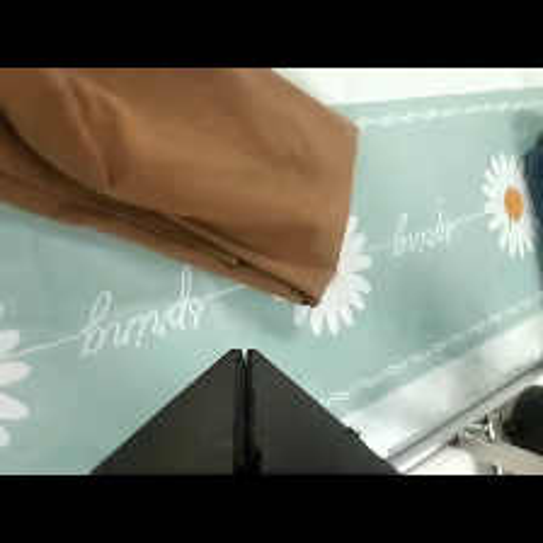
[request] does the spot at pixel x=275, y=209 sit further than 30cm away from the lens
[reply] Yep.
